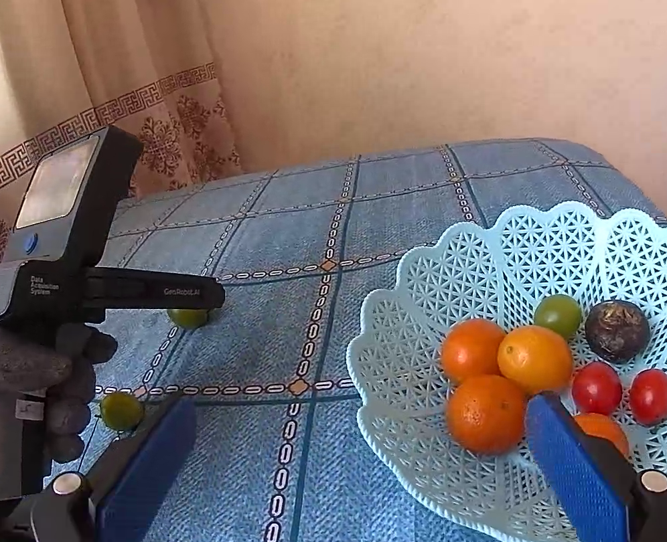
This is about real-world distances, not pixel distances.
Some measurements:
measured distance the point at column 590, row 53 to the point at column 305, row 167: 93 cm
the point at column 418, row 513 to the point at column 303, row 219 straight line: 32 cm
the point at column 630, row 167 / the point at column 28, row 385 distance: 143 cm
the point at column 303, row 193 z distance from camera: 51 cm
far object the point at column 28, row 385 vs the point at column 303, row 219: The point at column 303, row 219
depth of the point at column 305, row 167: 59 cm
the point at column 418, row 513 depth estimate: 16 cm
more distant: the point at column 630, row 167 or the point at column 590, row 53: The point at column 630, row 167
